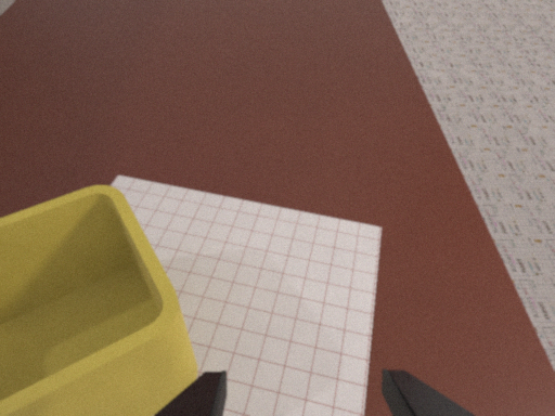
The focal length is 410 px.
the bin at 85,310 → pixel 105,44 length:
0.377 m
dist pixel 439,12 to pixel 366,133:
2.576 m
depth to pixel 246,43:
0.527 m
